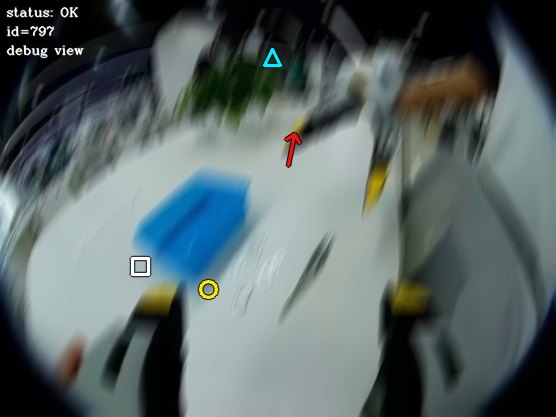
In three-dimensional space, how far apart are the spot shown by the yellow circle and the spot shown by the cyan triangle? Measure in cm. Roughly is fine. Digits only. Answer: 553
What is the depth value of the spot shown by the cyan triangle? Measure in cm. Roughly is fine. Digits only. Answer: 374
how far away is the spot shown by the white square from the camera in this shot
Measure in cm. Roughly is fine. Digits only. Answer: 23
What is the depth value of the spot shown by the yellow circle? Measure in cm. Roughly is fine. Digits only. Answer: 21
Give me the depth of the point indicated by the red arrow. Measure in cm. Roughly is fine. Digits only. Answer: 27
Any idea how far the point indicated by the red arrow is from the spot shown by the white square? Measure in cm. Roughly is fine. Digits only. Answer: 33
